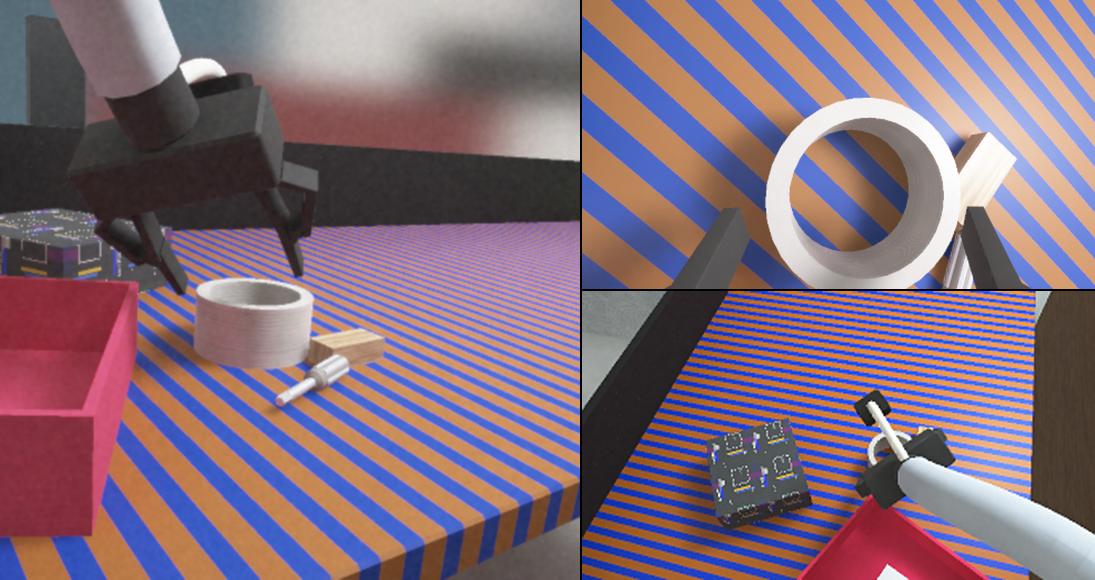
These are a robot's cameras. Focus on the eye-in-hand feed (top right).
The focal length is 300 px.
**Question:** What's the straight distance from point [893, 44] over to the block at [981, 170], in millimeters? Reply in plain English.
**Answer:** The direct distance between point [893, 44] and the block at [981, 170] works out to 101 millimetres.

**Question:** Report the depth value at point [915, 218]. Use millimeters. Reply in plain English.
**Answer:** Point [915, 218] lies at roughly 174 millimetres from the camera.

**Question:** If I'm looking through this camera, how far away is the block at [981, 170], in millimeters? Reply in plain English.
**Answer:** Seen from the camera, the block at [981, 170] lies at a depth of 183 millimetres.

